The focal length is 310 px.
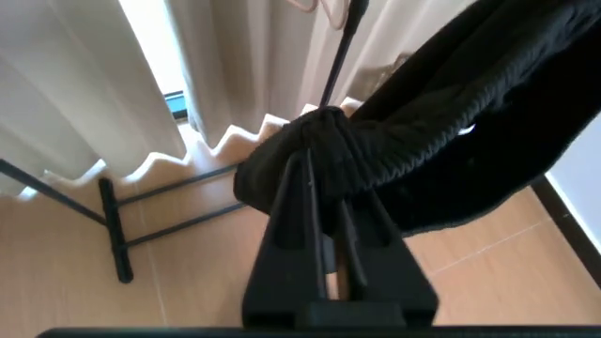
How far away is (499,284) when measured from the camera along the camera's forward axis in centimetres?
121.4

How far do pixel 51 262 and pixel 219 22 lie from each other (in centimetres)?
97.5

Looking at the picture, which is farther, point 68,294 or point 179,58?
point 68,294

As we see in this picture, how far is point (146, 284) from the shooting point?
3.391 feet

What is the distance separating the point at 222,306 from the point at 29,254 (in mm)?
677

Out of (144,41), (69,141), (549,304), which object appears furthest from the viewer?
(549,304)

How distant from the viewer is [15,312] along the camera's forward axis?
3.136 ft

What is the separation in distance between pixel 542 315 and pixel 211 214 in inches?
52.78

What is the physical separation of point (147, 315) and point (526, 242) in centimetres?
151.3

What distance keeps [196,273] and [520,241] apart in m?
1.332

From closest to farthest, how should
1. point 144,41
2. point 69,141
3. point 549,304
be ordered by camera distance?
point 144,41, point 69,141, point 549,304

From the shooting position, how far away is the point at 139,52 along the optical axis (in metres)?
0.700

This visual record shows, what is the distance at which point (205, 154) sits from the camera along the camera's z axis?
4.128ft

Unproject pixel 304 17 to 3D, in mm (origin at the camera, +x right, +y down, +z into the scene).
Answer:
(17, -412, 829)

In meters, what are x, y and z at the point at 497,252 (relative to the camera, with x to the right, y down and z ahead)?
(0.832, 0.349, 1.269)

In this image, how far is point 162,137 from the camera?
107.9 centimetres

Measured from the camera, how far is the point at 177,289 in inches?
40.92

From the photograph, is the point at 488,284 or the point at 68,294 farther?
the point at 488,284

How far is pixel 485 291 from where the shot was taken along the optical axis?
119.5cm

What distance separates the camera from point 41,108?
2.550 ft

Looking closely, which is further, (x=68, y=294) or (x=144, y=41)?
(x=68, y=294)

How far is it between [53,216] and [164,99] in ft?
2.123

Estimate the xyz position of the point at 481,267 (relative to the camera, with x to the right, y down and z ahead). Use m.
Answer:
(0.744, 0.401, 1.235)
